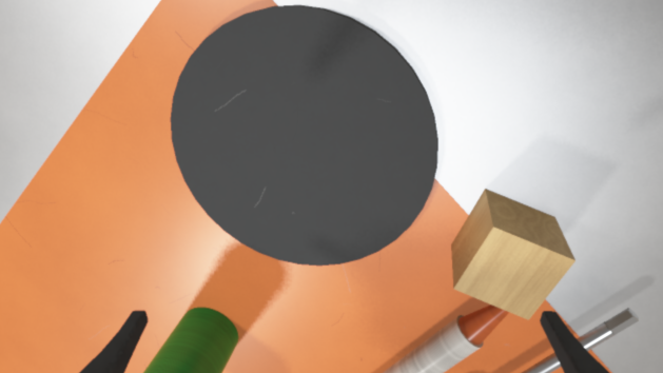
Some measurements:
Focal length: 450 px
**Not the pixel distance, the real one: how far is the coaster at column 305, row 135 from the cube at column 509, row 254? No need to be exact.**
They're about 3 inches apart.

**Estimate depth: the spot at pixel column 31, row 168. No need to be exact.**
It's about 8 inches away.

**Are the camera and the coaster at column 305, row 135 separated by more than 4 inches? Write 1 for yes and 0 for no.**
1

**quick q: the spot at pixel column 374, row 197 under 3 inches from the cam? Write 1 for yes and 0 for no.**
0

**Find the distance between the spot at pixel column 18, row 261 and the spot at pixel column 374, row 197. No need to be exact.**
Around 8 inches.

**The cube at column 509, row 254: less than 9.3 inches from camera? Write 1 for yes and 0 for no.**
1

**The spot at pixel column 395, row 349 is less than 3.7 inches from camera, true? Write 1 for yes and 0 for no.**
0

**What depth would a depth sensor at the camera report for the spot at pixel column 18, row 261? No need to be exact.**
The depth is 9 inches.

